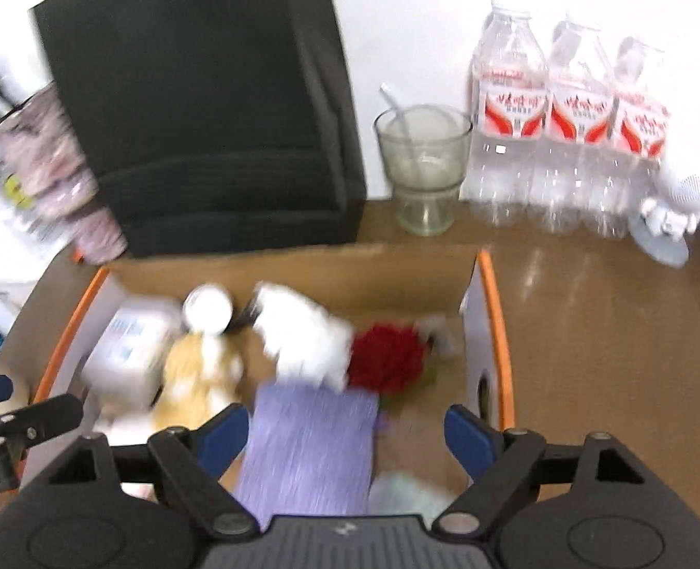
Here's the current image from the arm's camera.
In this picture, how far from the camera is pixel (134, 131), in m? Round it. 0.28 m
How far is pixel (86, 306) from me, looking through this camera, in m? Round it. 0.28 m
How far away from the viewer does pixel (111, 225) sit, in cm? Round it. 40 cm
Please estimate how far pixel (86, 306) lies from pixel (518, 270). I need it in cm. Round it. 39 cm
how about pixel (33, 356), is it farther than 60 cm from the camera nope
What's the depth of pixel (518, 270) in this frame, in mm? 327 mm
